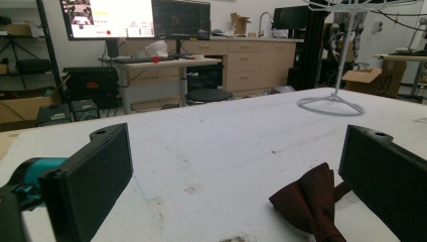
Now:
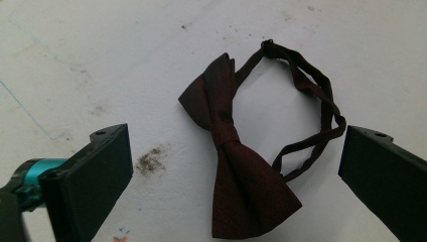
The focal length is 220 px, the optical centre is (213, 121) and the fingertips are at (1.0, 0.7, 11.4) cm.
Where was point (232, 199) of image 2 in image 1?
out of view
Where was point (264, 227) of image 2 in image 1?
out of view
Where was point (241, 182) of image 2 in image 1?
out of view
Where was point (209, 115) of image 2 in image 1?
[309, 210]
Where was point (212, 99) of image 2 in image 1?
[313, 195]
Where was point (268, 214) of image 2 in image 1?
out of view
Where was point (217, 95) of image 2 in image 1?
[318, 192]
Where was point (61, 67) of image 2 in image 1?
[170, 154]
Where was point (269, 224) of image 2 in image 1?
out of view
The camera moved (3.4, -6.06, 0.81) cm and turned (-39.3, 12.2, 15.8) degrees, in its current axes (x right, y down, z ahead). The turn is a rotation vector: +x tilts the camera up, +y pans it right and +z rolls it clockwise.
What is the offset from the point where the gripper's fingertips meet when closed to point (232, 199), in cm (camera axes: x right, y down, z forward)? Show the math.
Match in image 1: out of view, so can't triangulate
Depth by eye: about 13.2 cm
Right of the camera = (x - centre x) * depth / focal length = (232 - 213) * 13.2 / 220 = 1.1 cm
Down from the camera = (y - centre y) * depth / focal length = (199 - 121) * 13.2 / 220 = 4.7 cm
From the fingertips = (right, down, depth) - fingertips = (1.1, 4.7, 13.2) - (1.0, 0.7, 11.4) = (0.1, 4.0, 1.8) cm
Between the fingers? no
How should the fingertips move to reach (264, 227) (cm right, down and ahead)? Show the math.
Match in image 1: out of view, so can't triangulate
Depth by eye: about 12.3 cm
Right of the camera = (x - centre x) * depth / focal length = (264 - 213) * 12.3 / 220 = 2.9 cm
Down from the camera = (y - centre y) * depth / focal length = (227 - 121) * 12.3 / 220 = 5.9 cm
From the fingertips = (right, down, depth) - fingertips = (2.9, 5.9, 12.3) - (1.0, 0.7, 11.4) = (1.9, 5.2, 0.9) cm
Between the fingers? no
